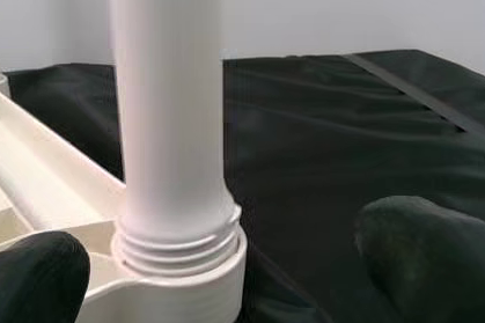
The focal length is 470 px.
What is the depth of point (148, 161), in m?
0.162
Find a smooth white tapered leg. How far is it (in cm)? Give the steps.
Position in the image: (177, 225)
Opposite edges: (119, 98), (221, 95)
Apparent size = sqrt((221 - 119)^2 + (98 - 95)^2) = 102 px
Real size ≈ 3.4 cm
Depth = focal length * real size / apparent size = 470 * 3.4 / 102 = 15.7 cm
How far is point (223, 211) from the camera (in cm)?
17.4
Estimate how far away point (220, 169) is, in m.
0.173
